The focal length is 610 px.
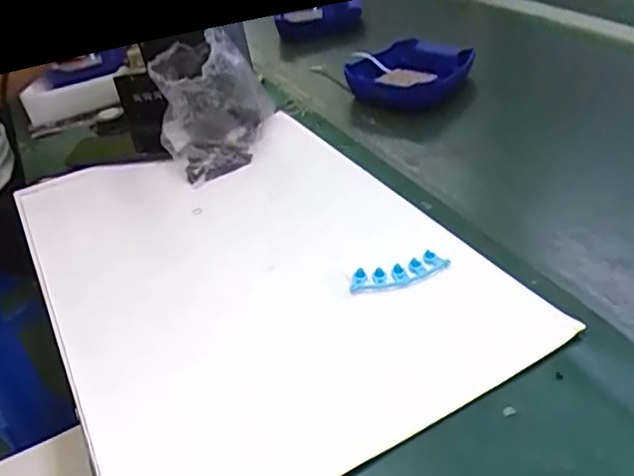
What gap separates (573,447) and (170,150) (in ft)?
1.920

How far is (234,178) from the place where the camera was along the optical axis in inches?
31.79

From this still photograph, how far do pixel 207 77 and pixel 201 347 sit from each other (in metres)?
0.555

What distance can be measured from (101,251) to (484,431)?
65.7 cm

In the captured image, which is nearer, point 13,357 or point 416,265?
point 416,265

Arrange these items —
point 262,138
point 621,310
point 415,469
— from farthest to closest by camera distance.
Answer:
point 262,138
point 621,310
point 415,469

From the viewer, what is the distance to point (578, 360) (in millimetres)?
470

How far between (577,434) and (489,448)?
0.062 meters

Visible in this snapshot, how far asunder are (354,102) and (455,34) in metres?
0.540

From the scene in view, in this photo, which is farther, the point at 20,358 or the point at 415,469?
the point at 20,358

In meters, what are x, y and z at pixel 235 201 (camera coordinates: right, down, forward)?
(-0.115, -0.052, 0.869)

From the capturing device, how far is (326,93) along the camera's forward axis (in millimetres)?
1158

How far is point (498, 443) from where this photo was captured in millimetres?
418

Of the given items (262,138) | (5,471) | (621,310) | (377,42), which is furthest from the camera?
(377,42)

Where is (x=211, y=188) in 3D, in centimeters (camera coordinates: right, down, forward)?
(-13.7, -6.5, 79.6)

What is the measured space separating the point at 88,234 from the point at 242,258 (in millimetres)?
238

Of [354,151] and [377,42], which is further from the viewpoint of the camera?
[377,42]

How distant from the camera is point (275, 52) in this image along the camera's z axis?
4.169ft

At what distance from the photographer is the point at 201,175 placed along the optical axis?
772 millimetres

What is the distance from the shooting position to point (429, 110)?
35.49 inches

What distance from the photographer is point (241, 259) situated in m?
0.985

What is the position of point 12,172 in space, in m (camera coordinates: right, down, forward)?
(-0.531, -0.114, 1.062)

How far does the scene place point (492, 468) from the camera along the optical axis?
40.3 centimetres
